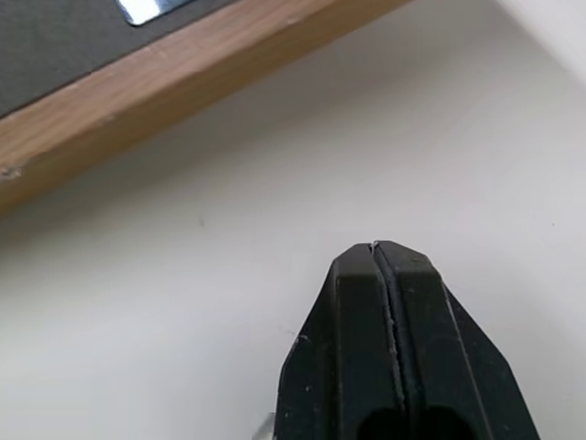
[request] How far is the surface at (21, 122) from where the picture was taken?
[reply] It's 9.9 cm away.
[request] Figure out whether the surface at (347, 255) or the surface at (486, 362) is nearer the camera.
[reply] The surface at (486, 362), it seems.
[request] how far the surface at (347, 255) from the surface at (392, 273)
[reply] Looks like 1.2 cm.
